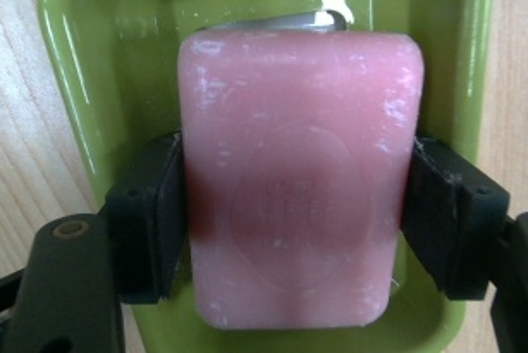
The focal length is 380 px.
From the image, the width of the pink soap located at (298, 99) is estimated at 0.047m.
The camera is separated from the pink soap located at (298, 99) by 0.073m.
